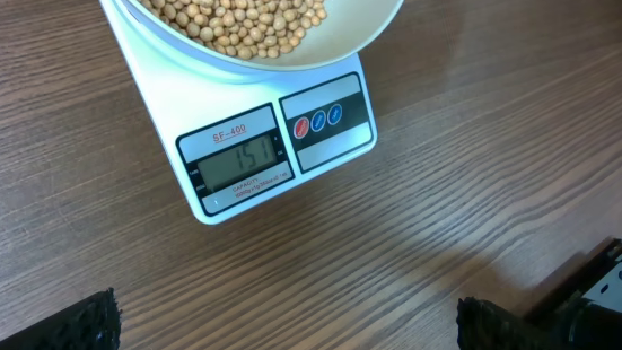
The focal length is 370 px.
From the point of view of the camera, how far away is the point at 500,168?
1.245 ft

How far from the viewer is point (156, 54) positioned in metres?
0.208

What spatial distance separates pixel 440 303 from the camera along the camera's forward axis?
350 millimetres

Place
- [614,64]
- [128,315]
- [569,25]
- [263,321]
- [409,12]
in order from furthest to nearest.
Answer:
[614,64], [569,25], [409,12], [263,321], [128,315]

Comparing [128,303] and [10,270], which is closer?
[10,270]

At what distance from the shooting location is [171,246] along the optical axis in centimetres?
24.0

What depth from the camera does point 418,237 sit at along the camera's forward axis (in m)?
0.334

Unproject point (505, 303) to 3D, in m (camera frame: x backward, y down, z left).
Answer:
(-0.392, 0.137, -0.207)

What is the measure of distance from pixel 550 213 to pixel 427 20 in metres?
0.262

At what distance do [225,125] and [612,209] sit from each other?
507 millimetres

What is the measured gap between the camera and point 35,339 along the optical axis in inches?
2.55

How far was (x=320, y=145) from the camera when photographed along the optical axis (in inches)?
10.53

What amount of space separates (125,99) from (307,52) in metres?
0.117

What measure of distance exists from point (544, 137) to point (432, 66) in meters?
0.175

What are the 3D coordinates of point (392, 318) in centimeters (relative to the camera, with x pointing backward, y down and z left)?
(-32.5, 12.9, -7.2)

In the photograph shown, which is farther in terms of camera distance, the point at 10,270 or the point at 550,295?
the point at 550,295

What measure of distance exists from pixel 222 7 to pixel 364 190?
0.580 ft

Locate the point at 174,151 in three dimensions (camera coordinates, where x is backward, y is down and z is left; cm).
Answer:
(-22.0, -1.4, 8.3)

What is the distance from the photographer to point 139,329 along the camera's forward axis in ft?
0.762

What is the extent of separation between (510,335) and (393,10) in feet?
0.519

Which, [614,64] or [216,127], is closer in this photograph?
[216,127]

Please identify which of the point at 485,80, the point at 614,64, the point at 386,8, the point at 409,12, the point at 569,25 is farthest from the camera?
the point at 614,64

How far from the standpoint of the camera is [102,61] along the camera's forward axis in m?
0.218
